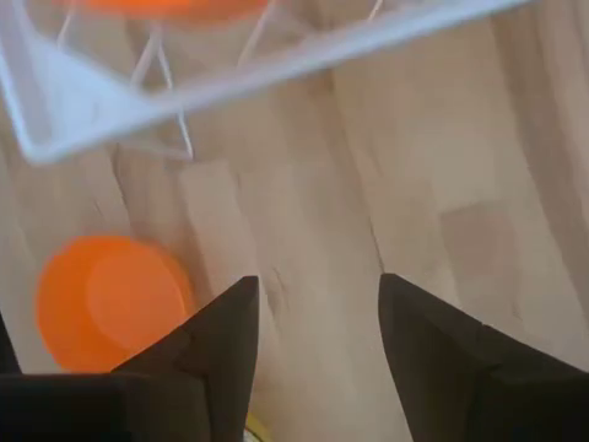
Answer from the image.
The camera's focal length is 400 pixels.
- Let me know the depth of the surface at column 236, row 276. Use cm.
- 32.1 cm
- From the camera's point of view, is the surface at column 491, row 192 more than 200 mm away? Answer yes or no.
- Yes
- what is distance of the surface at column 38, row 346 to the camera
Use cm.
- 34.7 cm
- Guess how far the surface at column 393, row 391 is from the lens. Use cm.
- 30.7 cm
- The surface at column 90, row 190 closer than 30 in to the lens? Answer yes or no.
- Yes
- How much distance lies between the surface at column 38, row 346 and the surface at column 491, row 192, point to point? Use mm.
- 397 mm
